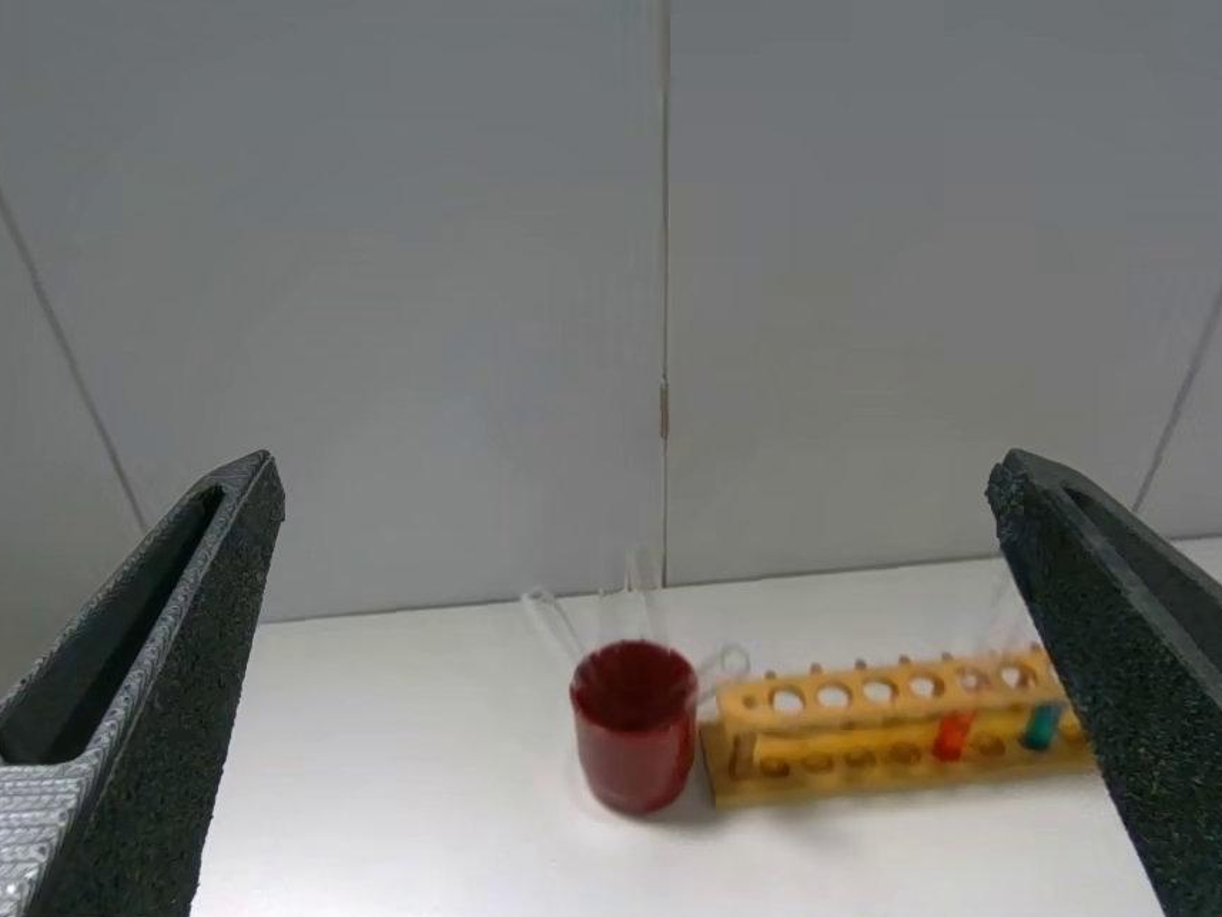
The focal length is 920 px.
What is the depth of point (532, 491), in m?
0.718
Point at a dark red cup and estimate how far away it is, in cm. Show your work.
Position in the image: (632, 679)
Edges: (634, 641), (634, 813)
Apparent size = 813 - 641 = 172 px
True size ≈ 11.2 cm
Depth = focal length × true size / apparent size = 920 × 11.2 / 172 = 59.9 cm
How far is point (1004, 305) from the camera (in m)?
0.639
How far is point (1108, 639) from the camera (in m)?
0.097
